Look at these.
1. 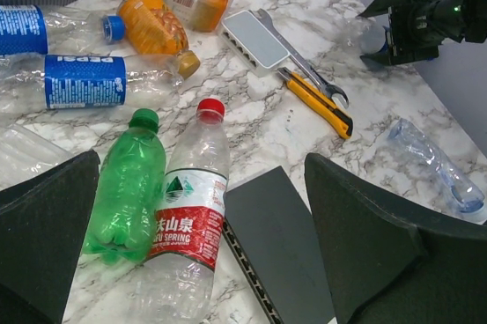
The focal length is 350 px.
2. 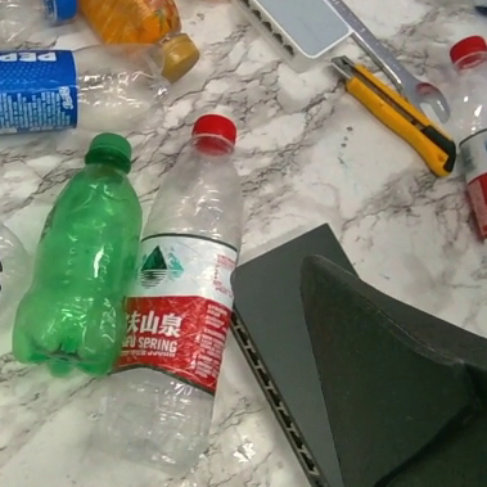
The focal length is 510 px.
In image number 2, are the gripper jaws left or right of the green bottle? Right
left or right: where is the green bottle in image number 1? Left
